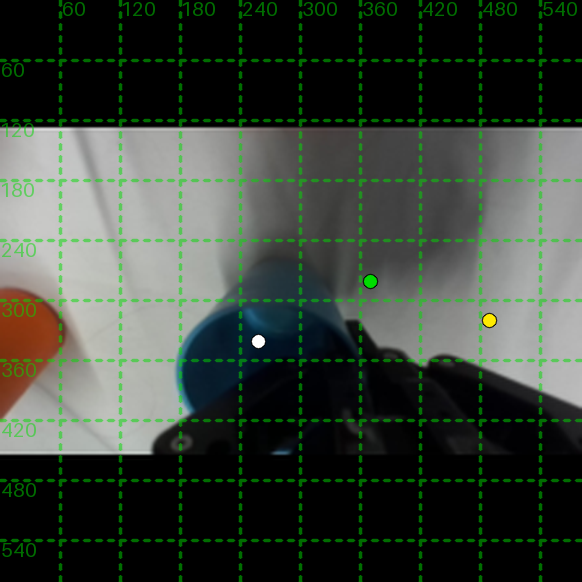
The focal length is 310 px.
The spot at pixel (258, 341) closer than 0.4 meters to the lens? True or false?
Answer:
true
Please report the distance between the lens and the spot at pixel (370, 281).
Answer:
~0.195 meters
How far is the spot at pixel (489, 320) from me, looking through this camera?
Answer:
~0.201 meters
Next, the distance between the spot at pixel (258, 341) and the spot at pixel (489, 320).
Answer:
~0.148 meters
